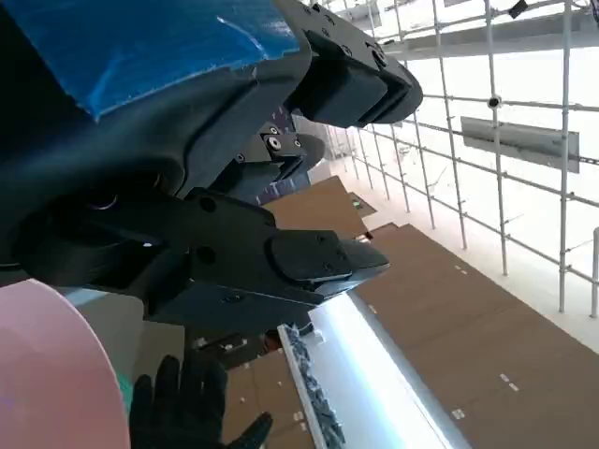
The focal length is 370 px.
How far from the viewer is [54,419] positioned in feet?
0.98

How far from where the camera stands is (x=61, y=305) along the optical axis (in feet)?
0.95

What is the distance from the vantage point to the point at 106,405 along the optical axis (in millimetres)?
311

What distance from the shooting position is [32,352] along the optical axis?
0.960 feet

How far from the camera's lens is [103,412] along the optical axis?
1.016ft

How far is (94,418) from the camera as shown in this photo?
1.008 ft
